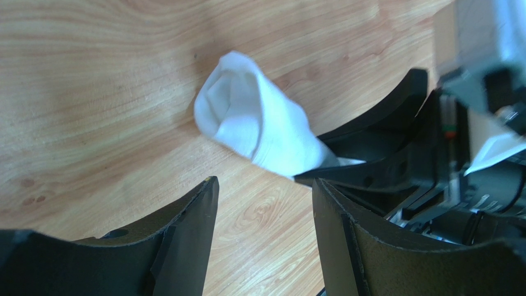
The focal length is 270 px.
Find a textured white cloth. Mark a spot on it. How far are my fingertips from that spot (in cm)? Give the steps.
Where the fingertips would meet: pixel (265, 184), depth ≈ 14.9 cm
Textured white cloth: pixel (247, 116), depth ≈ 17.1 cm
Ahead = object depth − fingertip depth = 17.1 − 14.9 = 2.2 cm
Right of the fingertips ≈ -1.2 cm
Down from the fingertips ≈ -4.1 cm
Distance = √(ahead² + right² + down²) = √(2.2² + (-1.2)² + (-4.1)²) = 4.8 cm
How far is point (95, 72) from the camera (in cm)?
15.3
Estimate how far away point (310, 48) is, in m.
0.25
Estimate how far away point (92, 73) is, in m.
0.15
